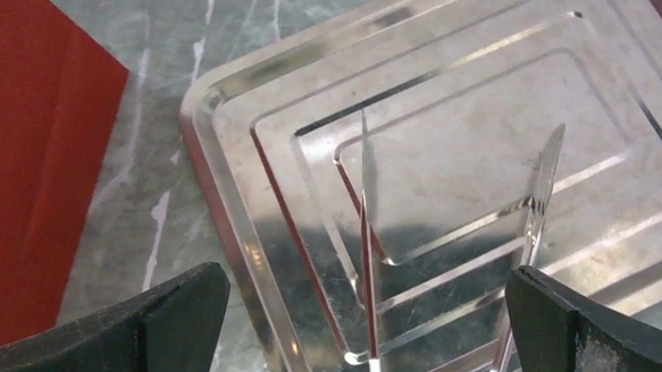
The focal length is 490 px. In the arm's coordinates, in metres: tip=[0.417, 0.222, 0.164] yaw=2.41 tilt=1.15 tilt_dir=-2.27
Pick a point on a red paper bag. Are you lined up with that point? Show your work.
Red paper bag: pixel (8, 83)
Going straight down, the gripper lands at: (391, 319)
Error right in the image ≈ -0.199 m
Error up in the image ≈ 0.117 m
Image right, in the arm's axes = (cos(yaw), sin(yaw)) = (cos(2.41), sin(2.41)) = (-0.744, 0.668)
Image up, in the arm's axes = (-sin(yaw), cos(yaw)) = (-0.668, -0.744)
Move = error right × image right + error up × image up = -0.199 × (-0.744, 0.668) + 0.117 × (-0.668, -0.744) = (0.070, -0.220) m
Target = tip + move = (0.417, 0.222) + (0.070, -0.220) = (0.487, 0.002) m
Distance to move = √(0.070² + (-0.220)²) = 0.231 m
Lined up (within 0.02 m)? 0.231 ≥ 0.02, so no
